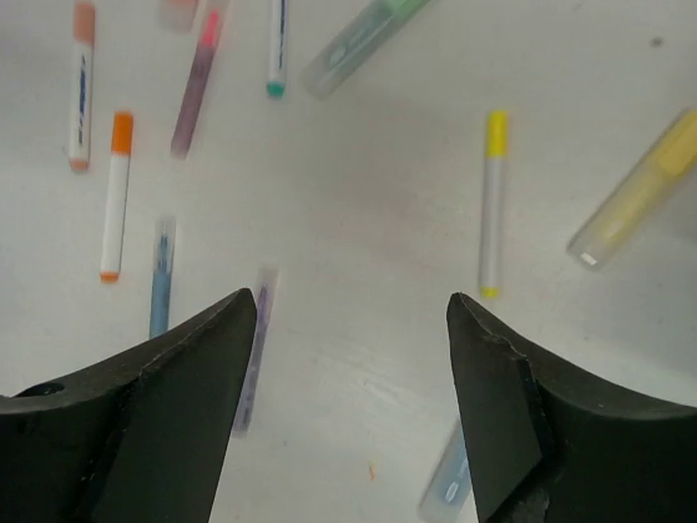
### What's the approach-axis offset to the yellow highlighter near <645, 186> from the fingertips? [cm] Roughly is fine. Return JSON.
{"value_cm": 14}

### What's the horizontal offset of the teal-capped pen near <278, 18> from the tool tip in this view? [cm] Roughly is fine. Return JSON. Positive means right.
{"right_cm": -6}

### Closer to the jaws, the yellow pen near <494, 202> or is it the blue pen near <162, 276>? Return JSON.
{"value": "yellow pen"}

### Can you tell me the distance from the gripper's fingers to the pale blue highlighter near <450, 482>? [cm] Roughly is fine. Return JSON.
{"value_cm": 23}

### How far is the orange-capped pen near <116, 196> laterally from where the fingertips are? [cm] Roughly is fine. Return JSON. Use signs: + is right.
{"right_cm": -18}

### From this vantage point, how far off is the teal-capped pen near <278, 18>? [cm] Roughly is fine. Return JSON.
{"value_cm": 34}

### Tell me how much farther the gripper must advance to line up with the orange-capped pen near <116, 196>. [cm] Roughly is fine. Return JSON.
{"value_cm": 17}

